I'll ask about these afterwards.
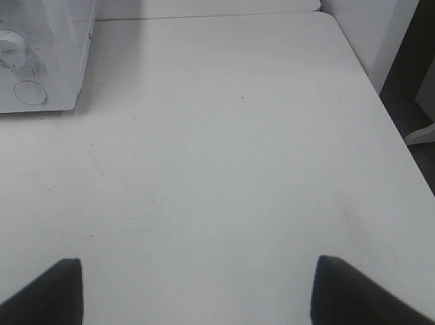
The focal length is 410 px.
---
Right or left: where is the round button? left
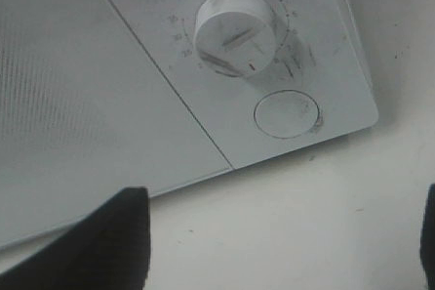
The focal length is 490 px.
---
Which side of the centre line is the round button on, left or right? right
